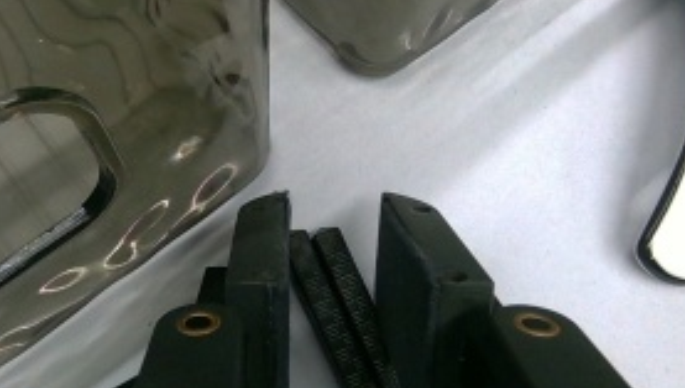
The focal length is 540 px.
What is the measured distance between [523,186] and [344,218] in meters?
0.042

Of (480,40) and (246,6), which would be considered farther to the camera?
(480,40)

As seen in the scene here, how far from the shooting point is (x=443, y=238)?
82 millimetres

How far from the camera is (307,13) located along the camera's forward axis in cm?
13.4

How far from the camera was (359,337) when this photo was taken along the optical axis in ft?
0.355

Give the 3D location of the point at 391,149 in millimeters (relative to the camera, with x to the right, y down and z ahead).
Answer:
(11, -10, 129)

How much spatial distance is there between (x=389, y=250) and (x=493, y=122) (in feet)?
0.197

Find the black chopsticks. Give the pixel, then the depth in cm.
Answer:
(354, 327), 10.9 cm

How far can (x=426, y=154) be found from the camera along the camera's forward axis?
12.9 cm

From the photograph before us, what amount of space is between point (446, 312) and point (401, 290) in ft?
0.039

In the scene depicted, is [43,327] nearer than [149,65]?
No

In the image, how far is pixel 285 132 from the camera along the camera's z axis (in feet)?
0.420

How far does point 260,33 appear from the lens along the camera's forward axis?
0.082 meters

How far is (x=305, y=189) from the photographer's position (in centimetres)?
12.2

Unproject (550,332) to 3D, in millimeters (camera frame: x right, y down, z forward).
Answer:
(25, 17, 68)

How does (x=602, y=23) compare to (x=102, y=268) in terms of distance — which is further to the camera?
(x=602, y=23)

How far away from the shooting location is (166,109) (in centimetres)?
7.7
